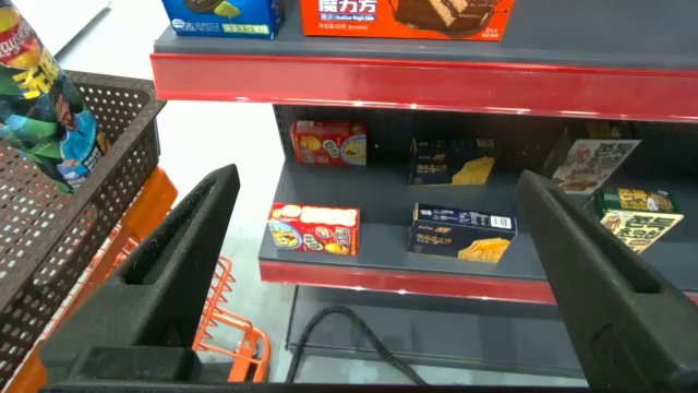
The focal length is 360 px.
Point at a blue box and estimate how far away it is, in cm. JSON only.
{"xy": [202, 18], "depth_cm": 30.6}
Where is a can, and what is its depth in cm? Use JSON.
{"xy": [49, 129], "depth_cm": 31.5}
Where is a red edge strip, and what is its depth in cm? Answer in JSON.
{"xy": [483, 288], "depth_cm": 65.9}
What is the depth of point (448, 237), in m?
0.607
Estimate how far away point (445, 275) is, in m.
0.639
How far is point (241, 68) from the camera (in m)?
0.308
